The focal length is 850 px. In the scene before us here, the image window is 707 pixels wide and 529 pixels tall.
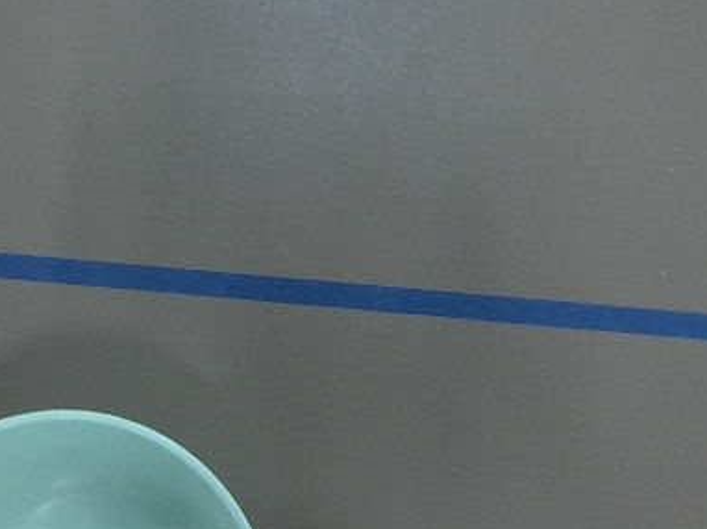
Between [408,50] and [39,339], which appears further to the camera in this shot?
[408,50]

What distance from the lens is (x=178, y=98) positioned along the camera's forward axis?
13.43 inches

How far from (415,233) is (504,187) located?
0.133 feet

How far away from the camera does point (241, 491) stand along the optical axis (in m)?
0.32

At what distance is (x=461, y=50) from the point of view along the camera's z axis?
0.35m

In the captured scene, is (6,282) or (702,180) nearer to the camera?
(6,282)

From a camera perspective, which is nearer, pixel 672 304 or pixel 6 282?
pixel 6 282

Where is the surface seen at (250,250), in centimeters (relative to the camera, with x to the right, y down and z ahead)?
(-4.1, -0.5, 33.6)

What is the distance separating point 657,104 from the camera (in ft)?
1.18

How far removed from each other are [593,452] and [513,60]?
0.16 meters

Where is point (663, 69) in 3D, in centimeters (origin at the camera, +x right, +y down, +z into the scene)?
(12.6, -8.1, 36.0)

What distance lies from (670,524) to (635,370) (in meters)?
0.06

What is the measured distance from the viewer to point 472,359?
33.9 centimetres

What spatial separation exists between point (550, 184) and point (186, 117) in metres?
0.15

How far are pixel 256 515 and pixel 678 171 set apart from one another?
213 millimetres

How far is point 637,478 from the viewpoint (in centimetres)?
33.9

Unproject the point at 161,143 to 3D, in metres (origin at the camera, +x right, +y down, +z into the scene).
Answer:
(-0.078, -0.049, 0.338)

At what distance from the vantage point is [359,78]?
349 millimetres

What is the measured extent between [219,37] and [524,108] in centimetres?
12.9

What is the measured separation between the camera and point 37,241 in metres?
0.33

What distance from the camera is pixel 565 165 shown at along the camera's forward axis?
0.35 metres
